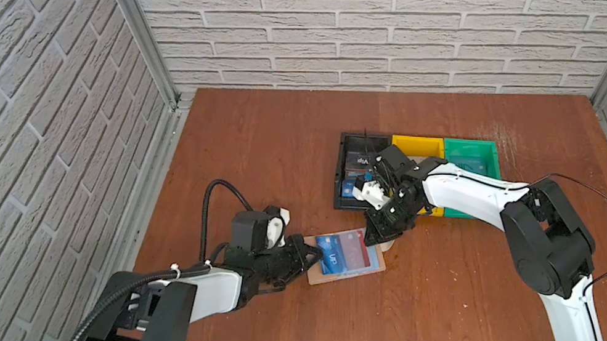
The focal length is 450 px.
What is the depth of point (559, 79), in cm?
125.3
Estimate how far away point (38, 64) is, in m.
0.753
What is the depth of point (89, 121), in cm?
89.8
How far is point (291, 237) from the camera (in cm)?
83.1
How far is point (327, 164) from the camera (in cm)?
109.6
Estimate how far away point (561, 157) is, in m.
1.133
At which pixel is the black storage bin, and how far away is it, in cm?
(355, 151), 109.6 cm
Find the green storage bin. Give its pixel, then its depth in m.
(477, 155), 1.186 m
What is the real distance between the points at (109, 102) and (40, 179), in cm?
26.1
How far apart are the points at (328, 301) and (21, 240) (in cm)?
53.1
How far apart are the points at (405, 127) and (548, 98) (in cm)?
43.2
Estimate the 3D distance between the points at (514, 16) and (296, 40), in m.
0.548
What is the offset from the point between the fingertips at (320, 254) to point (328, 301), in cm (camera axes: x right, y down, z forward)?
1.9, 8.5, -3.5
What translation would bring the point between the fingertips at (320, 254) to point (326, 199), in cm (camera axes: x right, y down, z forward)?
0.3, -9.9, 11.0
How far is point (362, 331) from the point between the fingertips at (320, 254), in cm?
17.2
